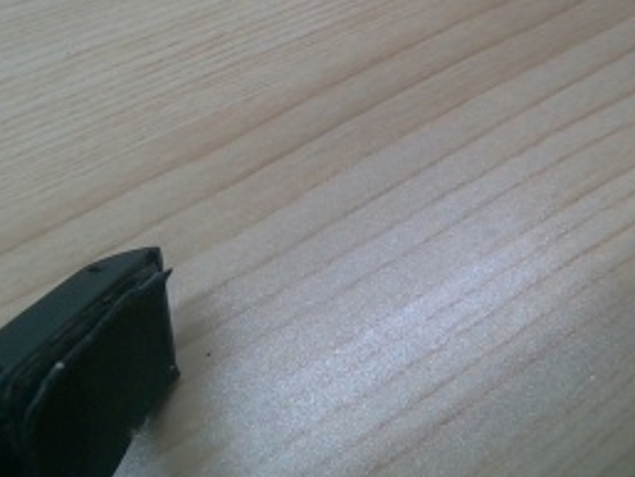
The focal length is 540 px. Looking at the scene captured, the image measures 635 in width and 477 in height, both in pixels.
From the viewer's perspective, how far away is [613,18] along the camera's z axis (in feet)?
0.435

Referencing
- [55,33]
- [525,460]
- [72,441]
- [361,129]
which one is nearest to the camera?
[72,441]

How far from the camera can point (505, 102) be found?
12.4cm

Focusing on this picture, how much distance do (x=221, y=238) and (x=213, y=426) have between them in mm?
38

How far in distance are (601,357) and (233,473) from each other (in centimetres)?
7.1

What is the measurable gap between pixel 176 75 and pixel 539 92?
89mm

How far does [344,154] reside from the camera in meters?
0.122

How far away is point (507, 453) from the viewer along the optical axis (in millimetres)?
92

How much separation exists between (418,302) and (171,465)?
2.12 inches

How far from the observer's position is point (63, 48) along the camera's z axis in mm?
143

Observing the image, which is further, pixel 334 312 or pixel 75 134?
pixel 75 134

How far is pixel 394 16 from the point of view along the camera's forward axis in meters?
0.139

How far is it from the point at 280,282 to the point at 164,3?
8.8 cm

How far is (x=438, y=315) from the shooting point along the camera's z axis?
10.4cm

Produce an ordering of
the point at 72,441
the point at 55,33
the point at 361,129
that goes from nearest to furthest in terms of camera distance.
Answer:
the point at 72,441 → the point at 361,129 → the point at 55,33

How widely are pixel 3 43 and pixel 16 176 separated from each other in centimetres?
4.3

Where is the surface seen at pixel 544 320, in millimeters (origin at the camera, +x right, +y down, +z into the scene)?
(45, 16, 101)

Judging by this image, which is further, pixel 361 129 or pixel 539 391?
pixel 361 129

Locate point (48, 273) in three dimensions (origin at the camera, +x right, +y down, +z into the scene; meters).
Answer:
(-0.055, 0.007, 0.115)

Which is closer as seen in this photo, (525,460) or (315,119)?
(525,460)

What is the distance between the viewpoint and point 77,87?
0.448 ft

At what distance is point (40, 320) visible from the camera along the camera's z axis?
0.069 metres

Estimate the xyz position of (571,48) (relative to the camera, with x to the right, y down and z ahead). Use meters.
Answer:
(0.064, -0.048, 0.130)
